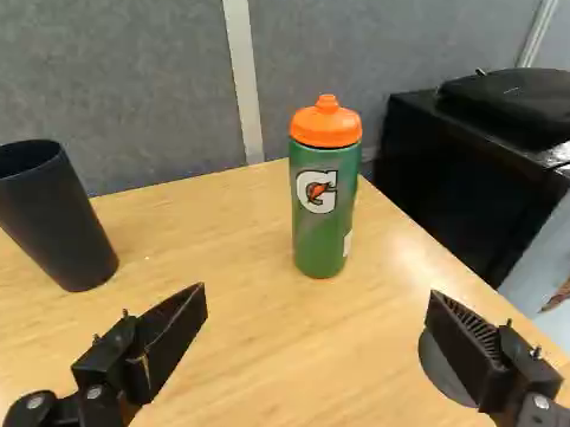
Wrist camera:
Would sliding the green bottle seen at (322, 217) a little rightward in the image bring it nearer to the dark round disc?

yes

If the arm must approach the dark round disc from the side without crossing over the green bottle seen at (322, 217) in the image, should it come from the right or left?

right

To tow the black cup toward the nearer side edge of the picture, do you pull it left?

yes

